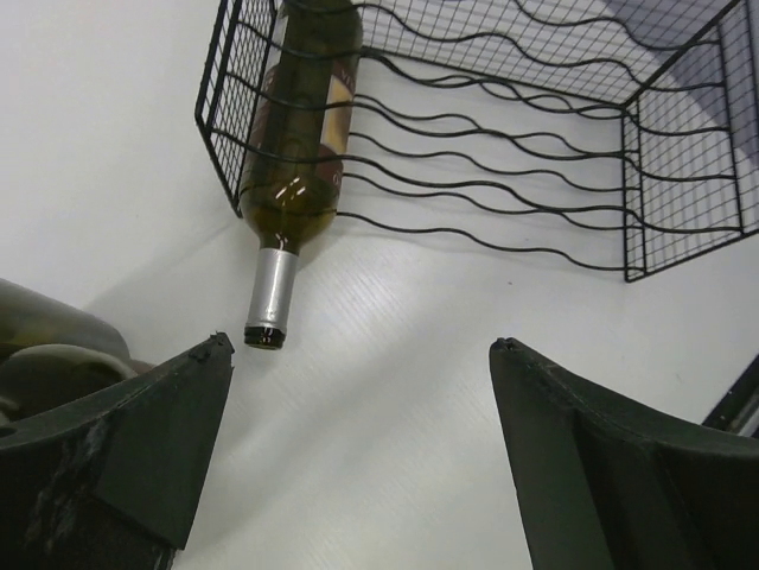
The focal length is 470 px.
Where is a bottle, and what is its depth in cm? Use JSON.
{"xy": [288, 198], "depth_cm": 32.9}
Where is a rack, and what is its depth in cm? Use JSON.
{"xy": [638, 88], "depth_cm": 48.5}
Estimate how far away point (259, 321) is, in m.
0.312
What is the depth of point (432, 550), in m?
0.360
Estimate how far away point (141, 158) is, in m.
0.389
